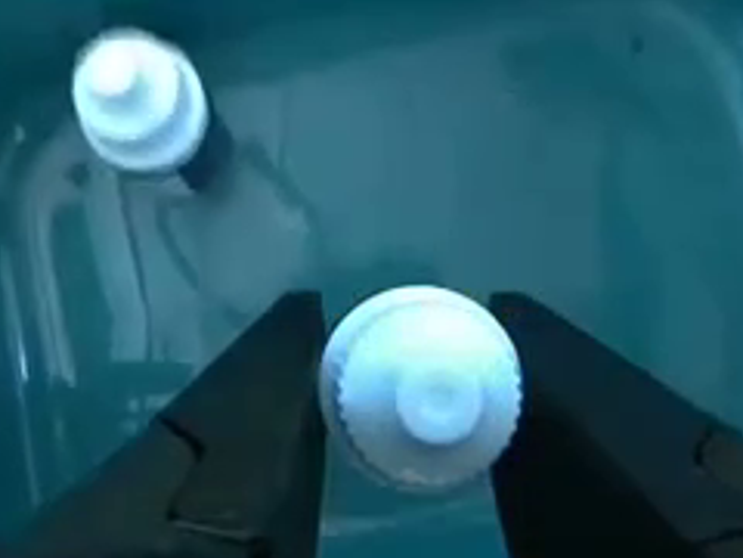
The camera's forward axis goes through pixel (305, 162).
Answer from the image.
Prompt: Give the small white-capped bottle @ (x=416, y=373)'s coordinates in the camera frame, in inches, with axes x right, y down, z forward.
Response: (0.3, 0.7, 3.2)

